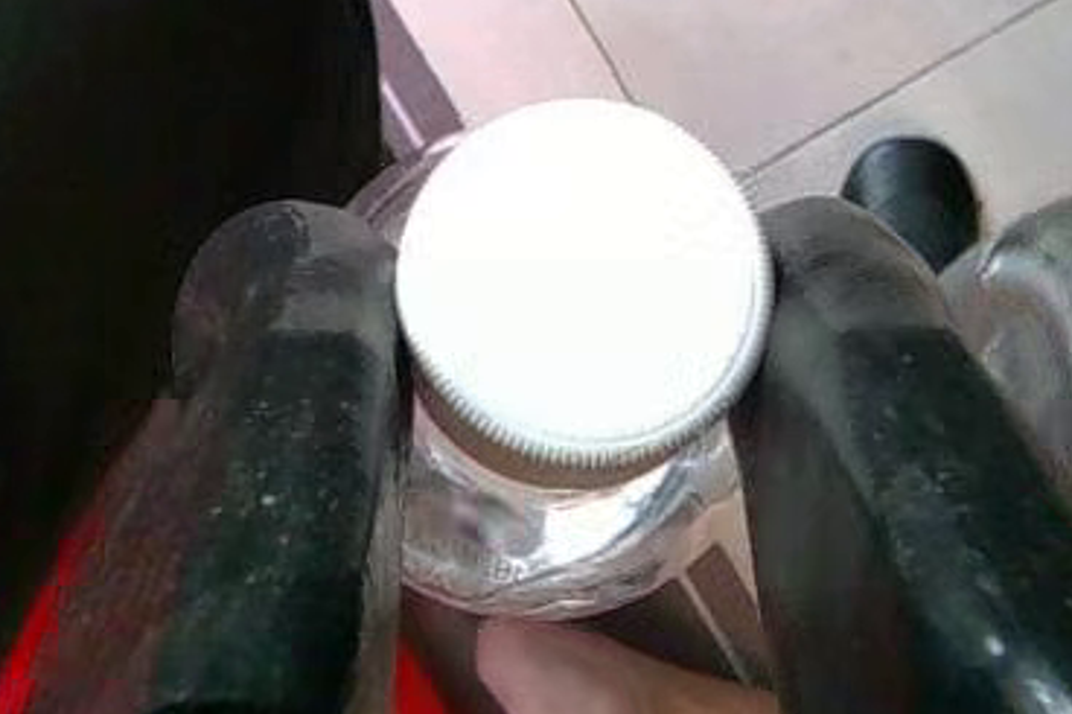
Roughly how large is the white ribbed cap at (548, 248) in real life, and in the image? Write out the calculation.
Actual size: about 2.9 cm
Edge pixels: (451, 151), (719, 419)
Apparent size = sqrt((719 - 451)^2 + (419 - 151)^2) = 379 px
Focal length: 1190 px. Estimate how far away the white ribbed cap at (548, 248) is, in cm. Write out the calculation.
Depth = focal length * actual size / apparent size = 1190 * 2.9 / 379 = 9.1 cm
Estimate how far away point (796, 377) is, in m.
0.08
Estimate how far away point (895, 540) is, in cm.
6.1
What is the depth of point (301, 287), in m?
0.09
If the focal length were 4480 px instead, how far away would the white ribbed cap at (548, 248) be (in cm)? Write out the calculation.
Depth = focal length * actual size / apparent size = 4480 * 2.9 / 379 = 34.3 cm
